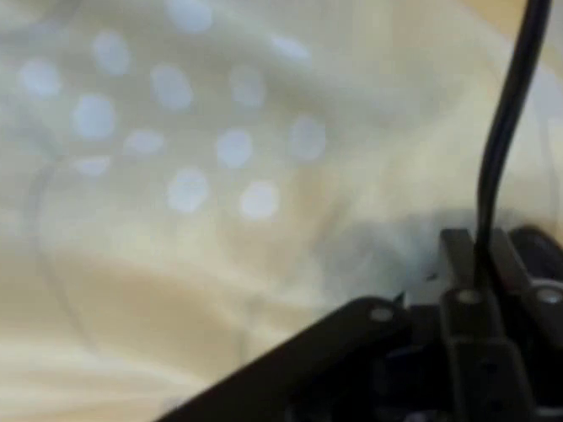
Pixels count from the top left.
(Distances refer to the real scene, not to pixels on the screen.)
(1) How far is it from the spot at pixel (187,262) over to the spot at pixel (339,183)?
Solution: Approximately 7.1 cm
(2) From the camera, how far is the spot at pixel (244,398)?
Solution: Approximately 9.7 cm
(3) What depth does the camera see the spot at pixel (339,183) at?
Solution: Approximately 23.9 cm
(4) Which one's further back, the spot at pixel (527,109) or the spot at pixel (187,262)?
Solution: The spot at pixel (187,262)
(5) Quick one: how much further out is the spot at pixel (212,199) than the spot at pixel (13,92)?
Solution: Approximately 3.6 cm
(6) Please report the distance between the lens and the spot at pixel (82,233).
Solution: Approximately 24.4 cm
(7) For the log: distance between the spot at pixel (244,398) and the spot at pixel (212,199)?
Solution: Approximately 15.0 cm
